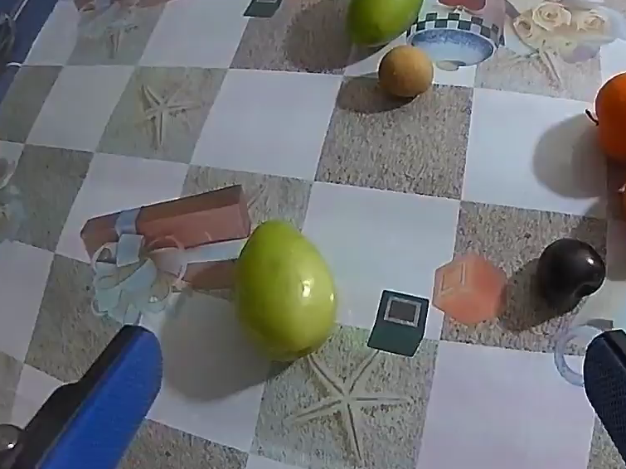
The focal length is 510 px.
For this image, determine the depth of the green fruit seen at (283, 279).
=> That's 17.6 cm.
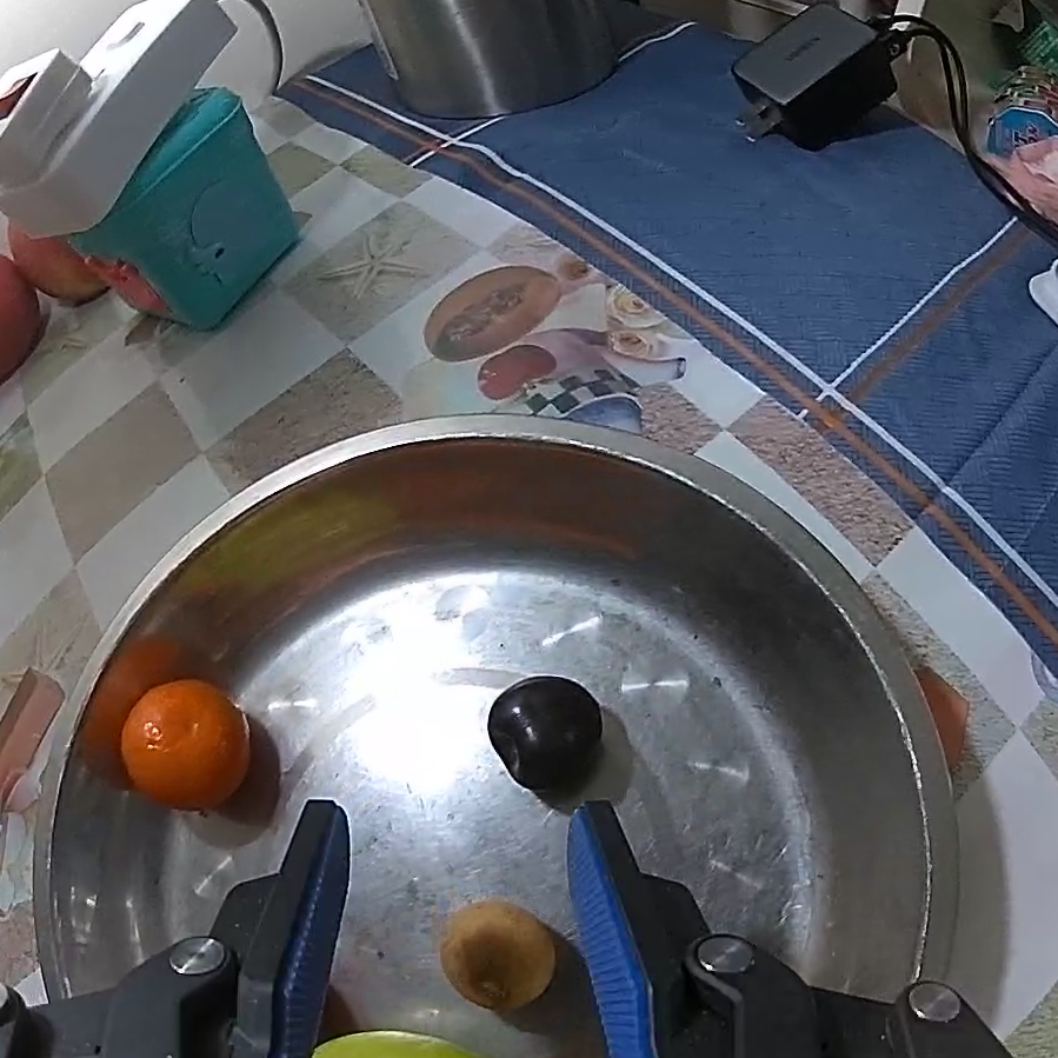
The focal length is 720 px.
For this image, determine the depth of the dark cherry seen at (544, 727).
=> That's 16.4 cm.
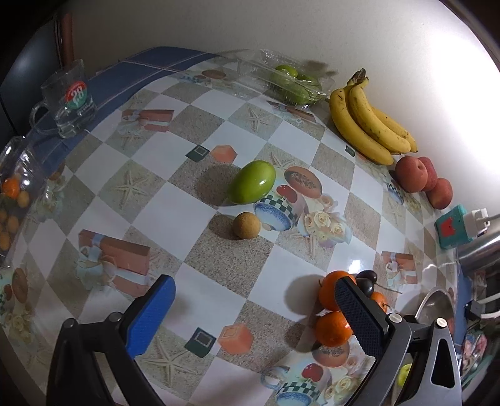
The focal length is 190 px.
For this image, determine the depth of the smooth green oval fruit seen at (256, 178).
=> That's 17.6 cm.
